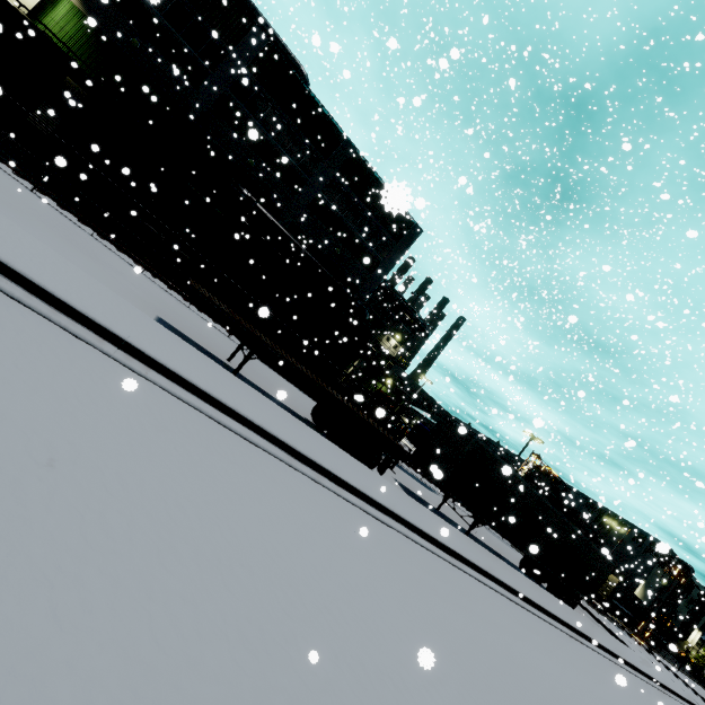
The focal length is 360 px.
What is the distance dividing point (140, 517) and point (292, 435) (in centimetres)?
536

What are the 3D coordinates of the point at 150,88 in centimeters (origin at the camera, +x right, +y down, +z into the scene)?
(-1162, -1518, 2076)

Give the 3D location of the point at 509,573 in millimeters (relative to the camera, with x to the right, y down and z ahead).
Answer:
(6153, 8680, 14177)

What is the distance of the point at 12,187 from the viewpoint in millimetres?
11546

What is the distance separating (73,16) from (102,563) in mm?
28195

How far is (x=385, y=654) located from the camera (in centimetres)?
404

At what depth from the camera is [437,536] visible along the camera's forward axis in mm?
10208

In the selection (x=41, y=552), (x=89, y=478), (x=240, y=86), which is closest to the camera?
(x=41, y=552)

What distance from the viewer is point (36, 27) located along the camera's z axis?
14.9 m

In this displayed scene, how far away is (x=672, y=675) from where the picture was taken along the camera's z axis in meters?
34.8

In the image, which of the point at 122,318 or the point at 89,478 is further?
the point at 122,318

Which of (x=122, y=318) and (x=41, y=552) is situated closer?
(x=41, y=552)

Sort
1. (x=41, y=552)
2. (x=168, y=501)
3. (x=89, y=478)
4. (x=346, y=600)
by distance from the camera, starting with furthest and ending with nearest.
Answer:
1. (x=346, y=600)
2. (x=168, y=501)
3. (x=89, y=478)
4. (x=41, y=552)

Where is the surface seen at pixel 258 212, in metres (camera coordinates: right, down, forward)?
(-5.96, -8.89, 22.95)

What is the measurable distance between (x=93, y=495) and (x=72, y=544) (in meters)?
0.57

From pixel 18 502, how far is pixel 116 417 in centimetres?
188

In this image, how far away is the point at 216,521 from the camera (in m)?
3.94

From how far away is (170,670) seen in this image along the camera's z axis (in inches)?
89.6

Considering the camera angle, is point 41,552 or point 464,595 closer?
point 41,552

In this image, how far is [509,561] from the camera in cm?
2227

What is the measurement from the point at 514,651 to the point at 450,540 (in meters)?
3.91

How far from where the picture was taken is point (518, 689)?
5829 mm

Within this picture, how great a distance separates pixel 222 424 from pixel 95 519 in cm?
379
